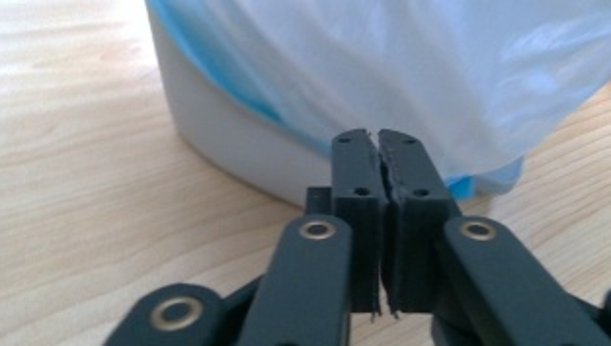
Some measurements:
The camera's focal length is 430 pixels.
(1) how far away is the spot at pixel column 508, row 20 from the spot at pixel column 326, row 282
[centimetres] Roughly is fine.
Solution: 9 centimetres
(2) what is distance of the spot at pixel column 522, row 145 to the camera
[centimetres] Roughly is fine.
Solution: 13 centimetres
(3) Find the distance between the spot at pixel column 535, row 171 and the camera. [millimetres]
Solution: 271 millimetres
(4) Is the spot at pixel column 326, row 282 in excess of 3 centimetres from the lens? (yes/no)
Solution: yes
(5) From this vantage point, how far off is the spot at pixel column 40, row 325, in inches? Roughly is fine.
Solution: 7 inches
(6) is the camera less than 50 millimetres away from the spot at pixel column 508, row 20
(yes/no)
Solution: no
